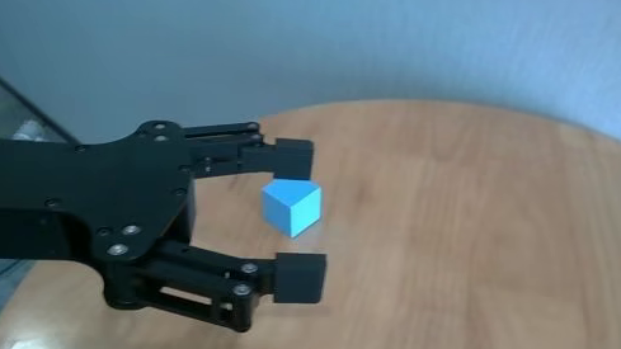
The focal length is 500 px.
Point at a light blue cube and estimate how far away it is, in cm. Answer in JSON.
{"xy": [292, 203], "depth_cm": 34.4}
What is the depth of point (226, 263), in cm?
16.8
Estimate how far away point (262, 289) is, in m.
0.172
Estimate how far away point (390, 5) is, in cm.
57.7
